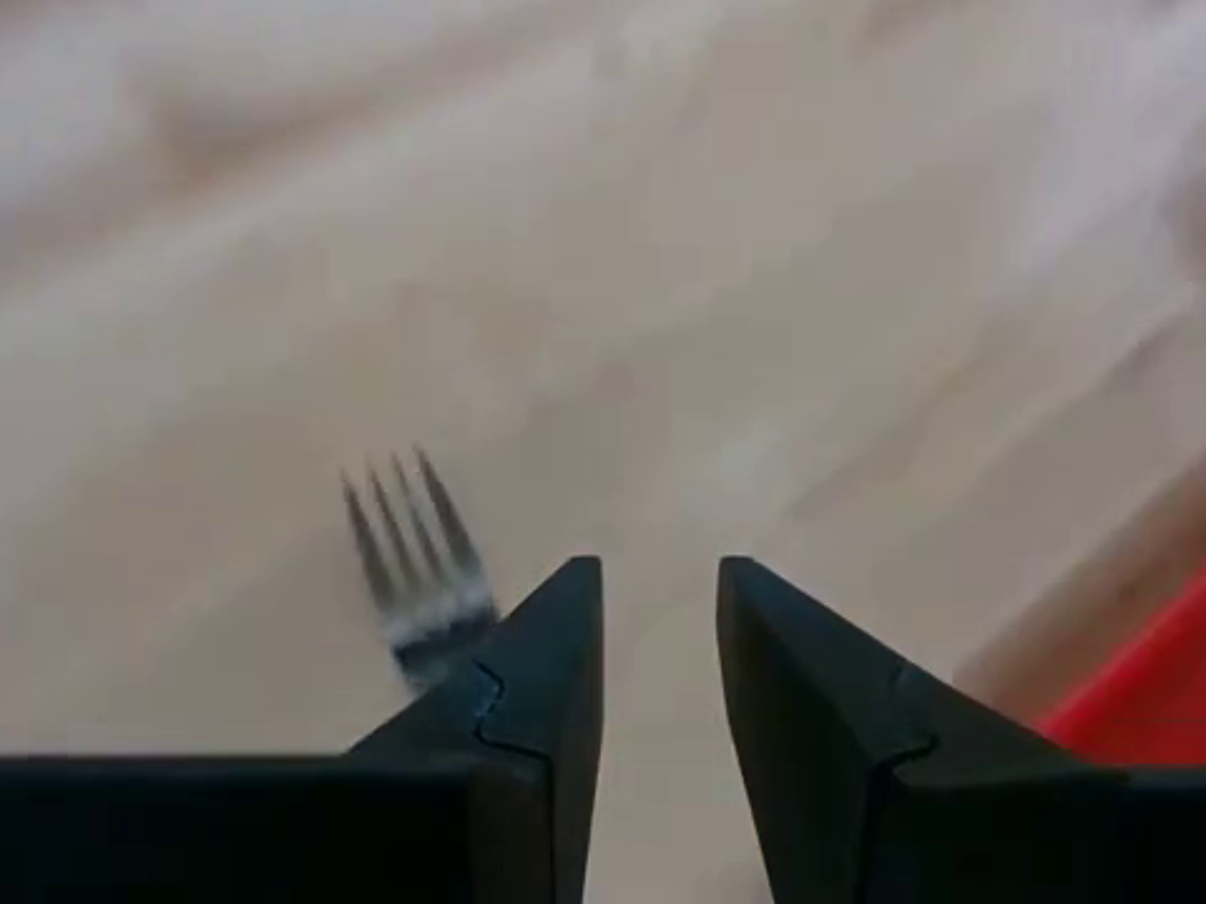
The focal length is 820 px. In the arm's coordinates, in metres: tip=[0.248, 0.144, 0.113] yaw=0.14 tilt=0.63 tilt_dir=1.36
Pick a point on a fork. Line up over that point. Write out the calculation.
Fork: pixel (430, 588)
Spot straight below the gripper: (519, 631)
Gap right in the image ≈ -0.027 m
Gap up in the image ≈ 0.012 m
Image right, in the arm's axes = (cos(yaw), sin(yaw)) = (cos(0.14), sin(0.14)) = (0.990, 0.140)
Image up, in the arm's axes = (-sin(yaw), cos(yaw)) = (-0.140, 0.990)
Move = gap right * image right + gap up * image up = -0.027 * (0.990, 0.140) + 0.012 * (-0.140, 0.990) = (-0.028, 0.008) m
Goal = tip + move = (0.248, 0.144) + (-0.028, 0.008) = (0.220, 0.152) m
Distance to move = sqrt((-0.028)^2 + 0.008^2) = 0.029 m
Lined up to begin with (within 0.02 m)? 0.029 >= 0.02, so no
